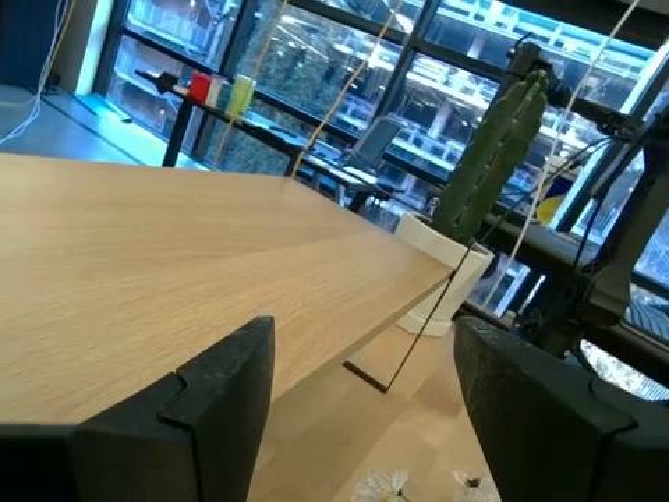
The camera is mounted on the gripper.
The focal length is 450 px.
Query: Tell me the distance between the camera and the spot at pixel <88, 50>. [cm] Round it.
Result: 344
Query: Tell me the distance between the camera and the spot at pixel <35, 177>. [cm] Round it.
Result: 22
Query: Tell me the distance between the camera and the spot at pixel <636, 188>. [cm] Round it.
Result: 67
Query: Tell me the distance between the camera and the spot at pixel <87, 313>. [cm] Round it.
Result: 15
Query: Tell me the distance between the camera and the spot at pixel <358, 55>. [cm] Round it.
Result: 319
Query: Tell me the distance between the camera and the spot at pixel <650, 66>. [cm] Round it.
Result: 273
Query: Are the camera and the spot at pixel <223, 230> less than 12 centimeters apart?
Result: No
